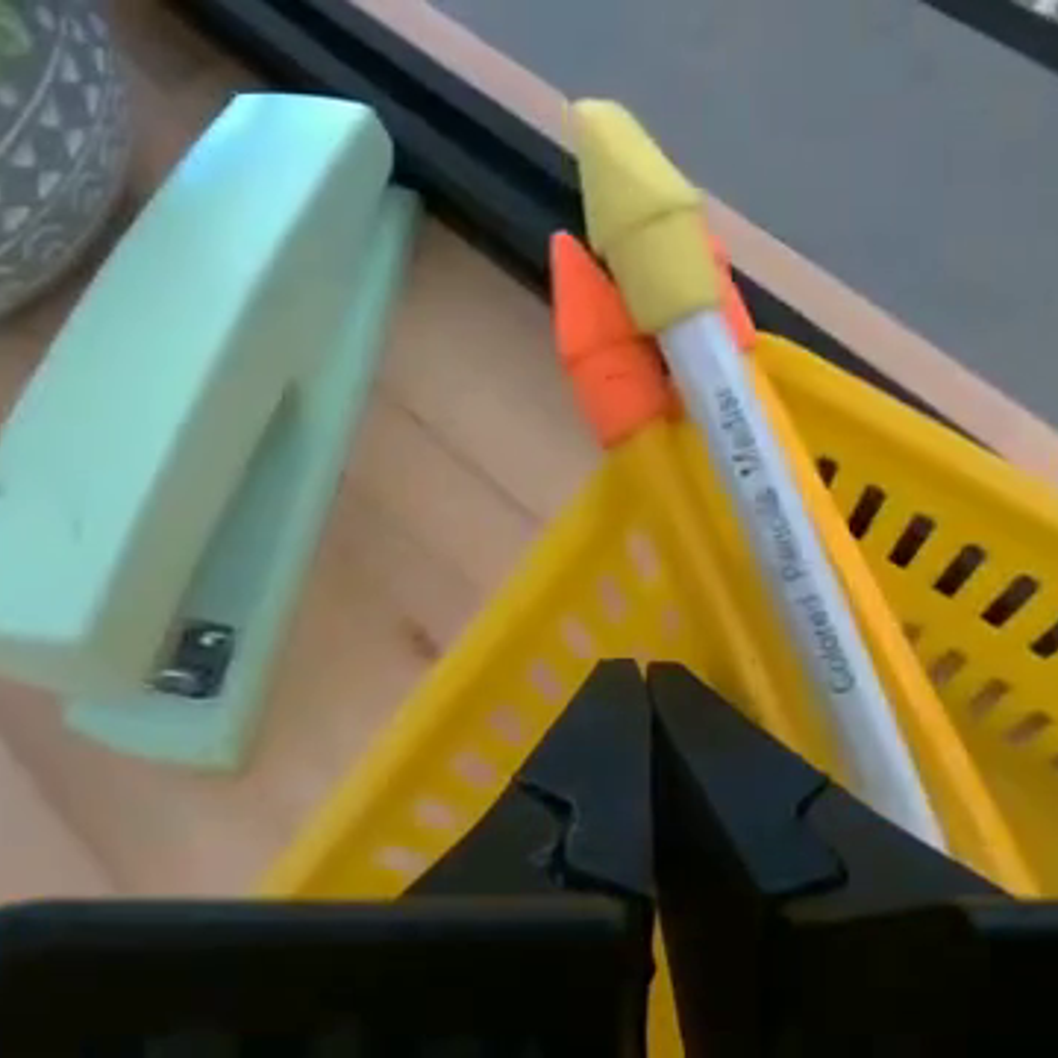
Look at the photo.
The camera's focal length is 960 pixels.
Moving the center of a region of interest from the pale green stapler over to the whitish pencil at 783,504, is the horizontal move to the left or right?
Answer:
Right
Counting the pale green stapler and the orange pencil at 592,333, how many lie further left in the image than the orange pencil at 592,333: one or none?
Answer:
One
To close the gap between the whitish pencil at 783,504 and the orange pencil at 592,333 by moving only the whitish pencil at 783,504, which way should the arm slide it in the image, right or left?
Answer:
Left
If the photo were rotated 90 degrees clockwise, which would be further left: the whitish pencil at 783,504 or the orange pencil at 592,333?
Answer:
The whitish pencil
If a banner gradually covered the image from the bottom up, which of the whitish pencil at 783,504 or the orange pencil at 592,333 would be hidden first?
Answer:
The whitish pencil
